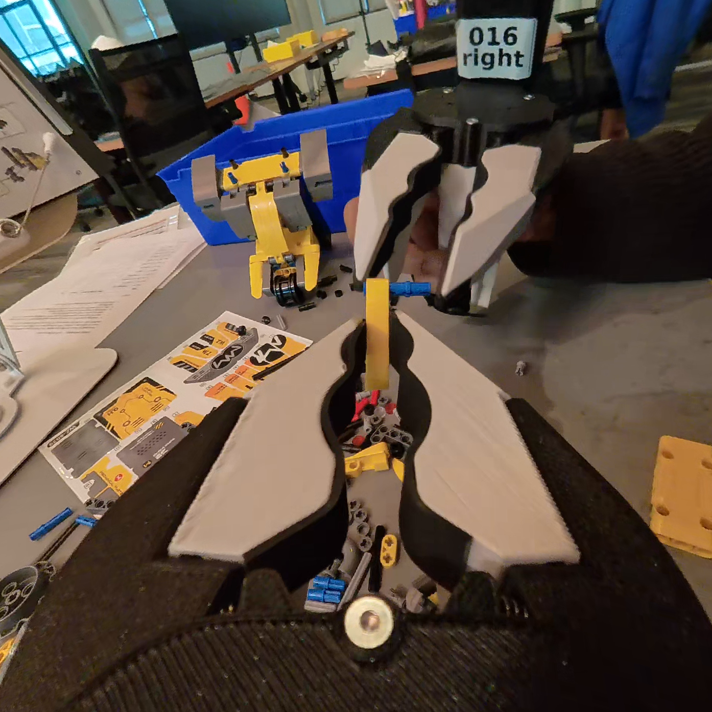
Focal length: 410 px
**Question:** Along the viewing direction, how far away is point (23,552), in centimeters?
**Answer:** 26.1 centimeters

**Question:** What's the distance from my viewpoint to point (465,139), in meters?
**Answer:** 0.204 meters

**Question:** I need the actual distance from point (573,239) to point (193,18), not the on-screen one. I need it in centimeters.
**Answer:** 629.2 centimeters

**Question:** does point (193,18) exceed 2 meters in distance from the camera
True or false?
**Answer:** True

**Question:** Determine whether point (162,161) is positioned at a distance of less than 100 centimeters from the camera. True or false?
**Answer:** False

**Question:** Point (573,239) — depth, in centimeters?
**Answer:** 29.0 centimeters

